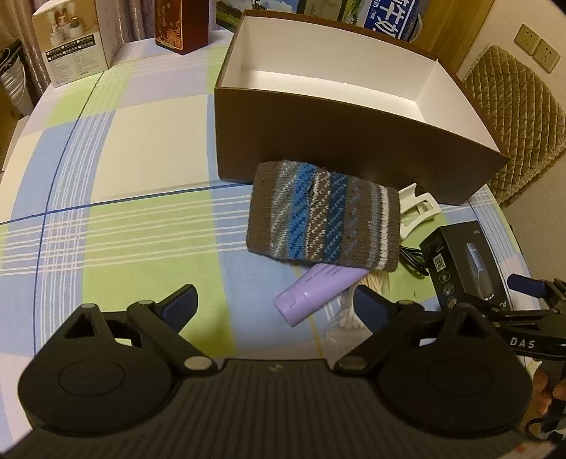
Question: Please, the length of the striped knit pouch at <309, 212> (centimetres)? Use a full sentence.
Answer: The length of the striped knit pouch at <309, 212> is about 13.7 cm.

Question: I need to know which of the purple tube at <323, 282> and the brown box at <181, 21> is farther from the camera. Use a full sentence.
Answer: Between the purple tube at <323, 282> and the brown box at <181, 21>, the object deeper in the scene is the brown box.

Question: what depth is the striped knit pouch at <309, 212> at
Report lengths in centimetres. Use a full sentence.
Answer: The camera depth at the striped knit pouch at <309, 212> is 22.4 cm.

